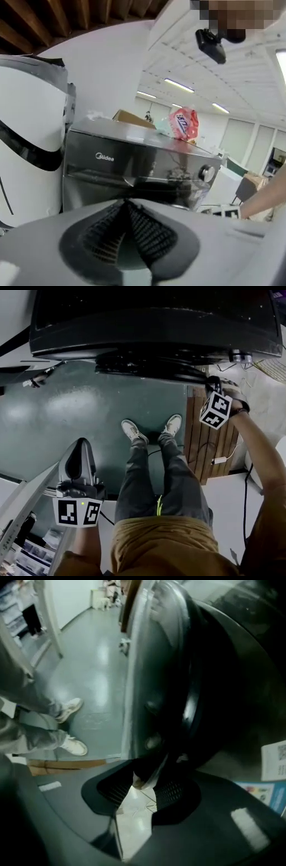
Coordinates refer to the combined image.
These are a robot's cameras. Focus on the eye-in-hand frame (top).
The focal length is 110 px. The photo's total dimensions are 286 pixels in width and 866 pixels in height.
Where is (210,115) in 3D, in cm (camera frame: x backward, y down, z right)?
(-631.6, -159.7, 396.9)

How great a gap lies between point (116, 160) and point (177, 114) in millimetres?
523

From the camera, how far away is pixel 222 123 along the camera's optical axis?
576.5cm

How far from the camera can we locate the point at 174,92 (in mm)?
5044

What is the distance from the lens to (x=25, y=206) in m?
0.319

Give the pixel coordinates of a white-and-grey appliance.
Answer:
(3,147)

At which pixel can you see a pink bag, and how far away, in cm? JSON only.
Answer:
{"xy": [184, 124], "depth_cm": 67.2}

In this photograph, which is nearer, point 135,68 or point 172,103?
point 135,68

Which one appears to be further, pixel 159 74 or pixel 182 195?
pixel 159 74

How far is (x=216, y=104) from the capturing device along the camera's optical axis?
4.872 m

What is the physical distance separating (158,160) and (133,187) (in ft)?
0.356

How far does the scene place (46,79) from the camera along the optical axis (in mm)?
299

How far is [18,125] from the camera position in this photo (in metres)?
0.261

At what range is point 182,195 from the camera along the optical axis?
1.344ft

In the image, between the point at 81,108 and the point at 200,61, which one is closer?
the point at 81,108

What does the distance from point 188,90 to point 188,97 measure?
4.058 ft

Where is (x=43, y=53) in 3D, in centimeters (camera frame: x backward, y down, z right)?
(-92.0, -120.9, -123.4)

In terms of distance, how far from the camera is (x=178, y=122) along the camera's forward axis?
663 millimetres

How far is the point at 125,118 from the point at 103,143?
3.119ft
